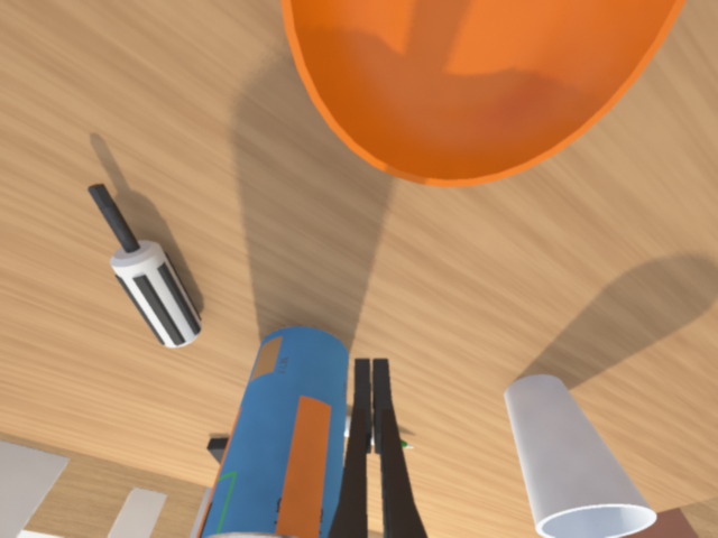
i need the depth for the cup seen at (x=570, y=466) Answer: About 198mm.
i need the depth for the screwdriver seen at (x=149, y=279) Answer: About 176mm.
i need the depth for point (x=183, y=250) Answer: About 192mm.
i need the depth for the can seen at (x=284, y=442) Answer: About 160mm.
